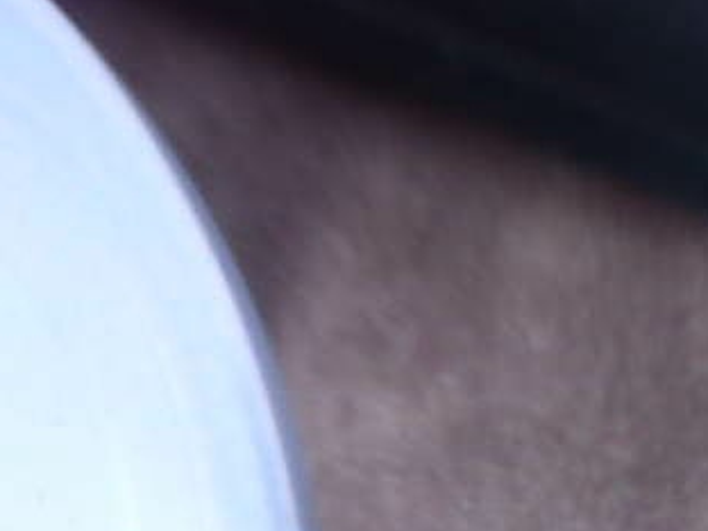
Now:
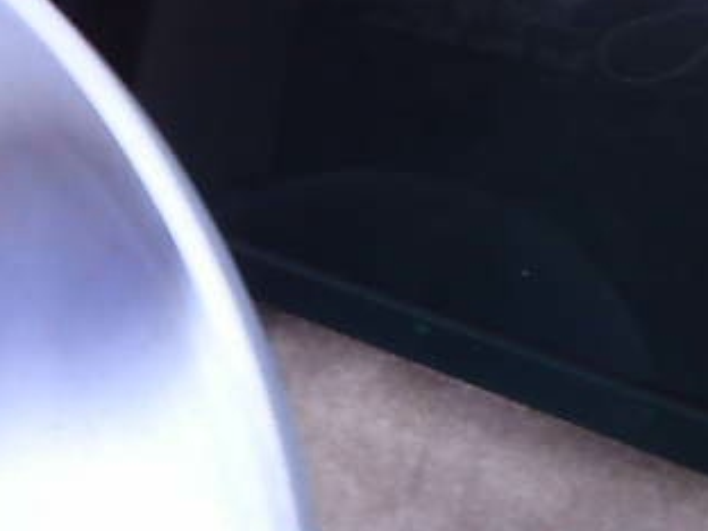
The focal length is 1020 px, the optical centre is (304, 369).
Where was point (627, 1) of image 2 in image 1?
out of view
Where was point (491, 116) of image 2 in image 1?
out of view
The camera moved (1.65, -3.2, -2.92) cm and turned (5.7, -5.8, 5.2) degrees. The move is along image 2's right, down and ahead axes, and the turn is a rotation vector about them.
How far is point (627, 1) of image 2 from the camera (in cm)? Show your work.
Match in image 1: out of view, so can't triangulate
Depth: about 20.0 cm
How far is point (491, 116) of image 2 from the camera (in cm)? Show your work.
Match in image 1: out of view, so can't triangulate
Depth: about 21.2 cm
